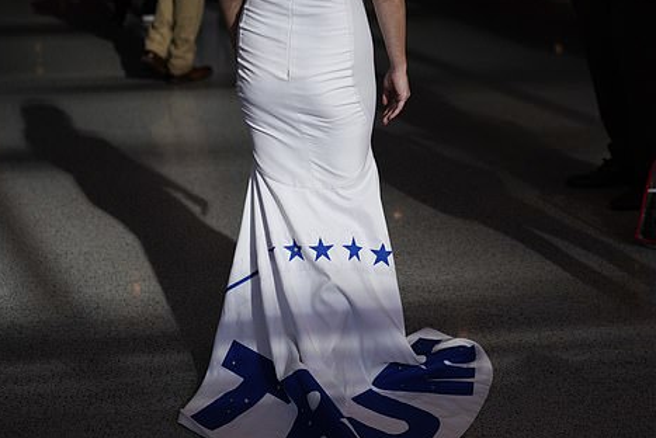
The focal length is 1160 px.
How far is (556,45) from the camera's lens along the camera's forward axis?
23.1ft

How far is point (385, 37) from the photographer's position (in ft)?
8.94

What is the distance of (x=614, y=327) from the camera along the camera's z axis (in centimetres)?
331

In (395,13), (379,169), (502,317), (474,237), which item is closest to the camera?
(395,13)

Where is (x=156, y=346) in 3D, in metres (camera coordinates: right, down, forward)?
(-0.48, 0.35, 3.23)

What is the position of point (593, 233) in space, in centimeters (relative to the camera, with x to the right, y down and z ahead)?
(91, 5, 401)

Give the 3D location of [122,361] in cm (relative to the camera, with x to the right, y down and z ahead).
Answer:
(-55, 39, 314)

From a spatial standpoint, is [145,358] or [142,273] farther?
[142,273]

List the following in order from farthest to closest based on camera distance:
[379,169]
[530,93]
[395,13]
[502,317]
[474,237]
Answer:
[530,93]
[379,169]
[474,237]
[502,317]
[395,13]

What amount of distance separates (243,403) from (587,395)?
2.82ft

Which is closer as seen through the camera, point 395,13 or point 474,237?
point 395,13

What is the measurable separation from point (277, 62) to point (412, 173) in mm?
2028

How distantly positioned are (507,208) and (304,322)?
1.61 m

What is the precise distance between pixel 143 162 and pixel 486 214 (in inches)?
59.3

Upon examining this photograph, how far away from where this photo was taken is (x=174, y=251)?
12.8 ft

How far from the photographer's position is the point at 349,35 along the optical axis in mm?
2742

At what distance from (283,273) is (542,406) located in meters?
0.72

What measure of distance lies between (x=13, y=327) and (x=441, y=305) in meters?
1.25

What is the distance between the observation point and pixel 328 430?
270 centimetres

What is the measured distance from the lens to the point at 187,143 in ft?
16.7

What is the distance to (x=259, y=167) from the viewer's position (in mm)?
2881

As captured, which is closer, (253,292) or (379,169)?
(253,292)

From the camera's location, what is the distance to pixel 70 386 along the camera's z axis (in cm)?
300
